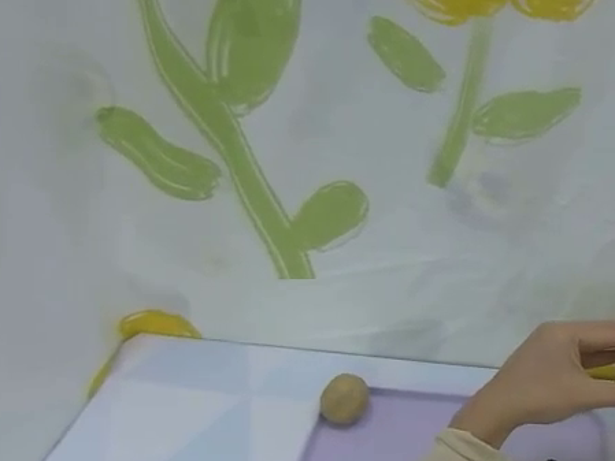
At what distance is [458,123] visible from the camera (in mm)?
551

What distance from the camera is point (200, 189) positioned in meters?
0.68

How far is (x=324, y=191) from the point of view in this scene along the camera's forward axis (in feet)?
2.10

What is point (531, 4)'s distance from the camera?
1.545ft

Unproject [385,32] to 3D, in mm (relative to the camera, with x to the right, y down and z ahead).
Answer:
(62, -169, 525)

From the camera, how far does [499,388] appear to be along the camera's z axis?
1.463ft

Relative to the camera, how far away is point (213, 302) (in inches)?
30.41

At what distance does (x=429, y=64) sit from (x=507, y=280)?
0.24 meters

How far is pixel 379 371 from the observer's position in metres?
0.72

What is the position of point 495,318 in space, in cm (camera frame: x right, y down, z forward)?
(19.6, 10.2, 66.4)

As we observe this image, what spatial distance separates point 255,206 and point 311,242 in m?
0.07

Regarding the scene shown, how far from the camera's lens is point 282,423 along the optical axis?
26.55 inches

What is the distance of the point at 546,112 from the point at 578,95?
0.03m

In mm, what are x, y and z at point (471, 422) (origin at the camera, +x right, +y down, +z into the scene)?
(115, 155, 444)

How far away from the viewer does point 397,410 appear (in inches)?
26.10

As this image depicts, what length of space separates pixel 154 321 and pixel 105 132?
267 mm
